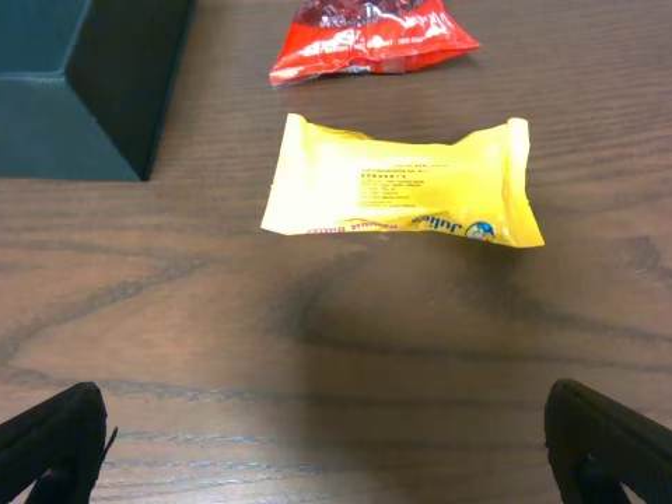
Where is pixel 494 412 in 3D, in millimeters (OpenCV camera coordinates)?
(68, 68, 196)

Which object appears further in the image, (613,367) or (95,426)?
(613,367)

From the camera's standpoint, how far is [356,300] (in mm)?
215

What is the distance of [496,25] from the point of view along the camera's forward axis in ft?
0.927

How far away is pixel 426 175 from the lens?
8.24 inches

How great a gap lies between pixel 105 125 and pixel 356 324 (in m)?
0.147

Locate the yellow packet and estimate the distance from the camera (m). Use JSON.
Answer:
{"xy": [399, 184], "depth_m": 0.210}

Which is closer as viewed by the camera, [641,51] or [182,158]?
[182,158]

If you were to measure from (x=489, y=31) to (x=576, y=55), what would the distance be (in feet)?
0.171

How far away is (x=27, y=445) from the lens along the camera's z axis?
0.239 feet

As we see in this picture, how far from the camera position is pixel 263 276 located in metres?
0.220

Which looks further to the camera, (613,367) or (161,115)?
(161,115)

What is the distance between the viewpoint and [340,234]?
0.749 feet

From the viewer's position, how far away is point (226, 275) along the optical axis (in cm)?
22.1

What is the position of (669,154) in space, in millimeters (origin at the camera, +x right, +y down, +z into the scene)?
(176, -51, 245)

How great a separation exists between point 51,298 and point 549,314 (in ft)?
0.781

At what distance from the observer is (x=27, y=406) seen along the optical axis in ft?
0.647

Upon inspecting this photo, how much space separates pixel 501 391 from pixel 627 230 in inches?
4.14
